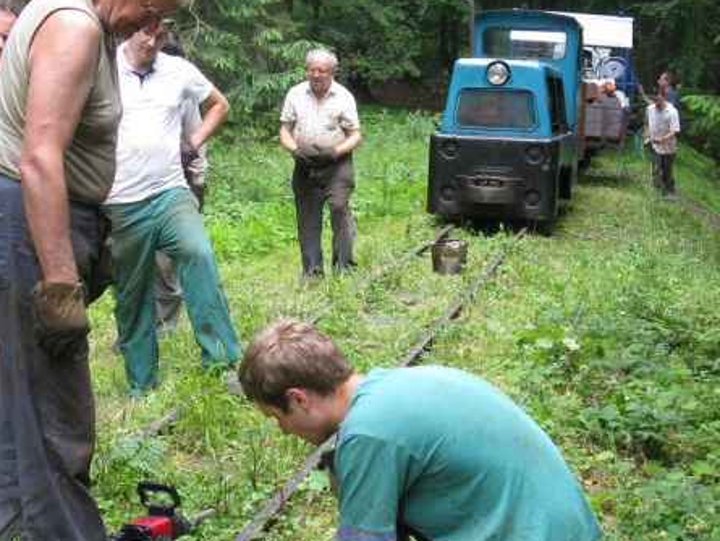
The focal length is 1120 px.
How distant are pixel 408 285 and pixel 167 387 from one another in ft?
12.6

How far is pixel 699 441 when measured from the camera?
531cm

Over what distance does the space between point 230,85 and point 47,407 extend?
1587 cm

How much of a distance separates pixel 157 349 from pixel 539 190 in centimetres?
751

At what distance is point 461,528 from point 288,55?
1667 centimetres

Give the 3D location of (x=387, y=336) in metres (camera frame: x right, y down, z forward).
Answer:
(0.18, 0.44, 7.48)

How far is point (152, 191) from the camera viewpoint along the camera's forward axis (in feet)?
19.3

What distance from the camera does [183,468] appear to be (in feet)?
16.4

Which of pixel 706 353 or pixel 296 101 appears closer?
pixel 706 353

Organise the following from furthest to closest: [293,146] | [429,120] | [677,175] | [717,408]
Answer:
[429,120], [677,175], [293,146], [717,408]

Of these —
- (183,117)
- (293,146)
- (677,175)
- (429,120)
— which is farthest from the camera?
(429,120)

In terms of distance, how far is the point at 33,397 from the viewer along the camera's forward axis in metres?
3.44

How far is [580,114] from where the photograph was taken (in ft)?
56.8

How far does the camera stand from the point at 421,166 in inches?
741

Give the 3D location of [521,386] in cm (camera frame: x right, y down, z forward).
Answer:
(90, 64, 621)

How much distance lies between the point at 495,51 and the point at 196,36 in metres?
4.86

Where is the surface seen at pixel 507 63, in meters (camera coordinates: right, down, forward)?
(1.75, -2.45, 13.16)

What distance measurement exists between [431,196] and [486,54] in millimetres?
5960

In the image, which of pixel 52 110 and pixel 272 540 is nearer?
pixel 52 110

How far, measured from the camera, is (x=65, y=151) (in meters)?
3.37

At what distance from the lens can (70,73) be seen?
126 inches

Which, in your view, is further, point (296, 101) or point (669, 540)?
point (296, 101)

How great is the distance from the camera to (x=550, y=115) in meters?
13.4
